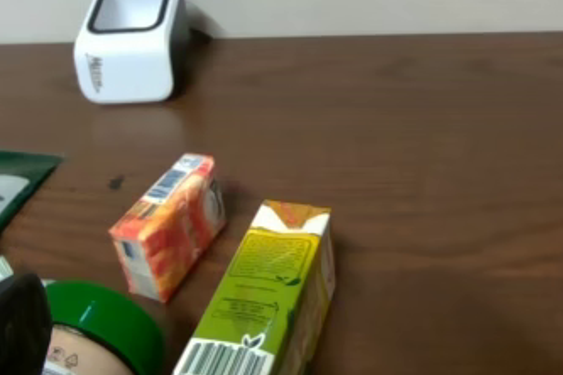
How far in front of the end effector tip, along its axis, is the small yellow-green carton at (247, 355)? Around 8.1 cm forward.
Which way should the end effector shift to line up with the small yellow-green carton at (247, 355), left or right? Pretty sure it's left.
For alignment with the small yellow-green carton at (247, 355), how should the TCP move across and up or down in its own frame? Shift 2.6 cm left and 10.0 cm down.
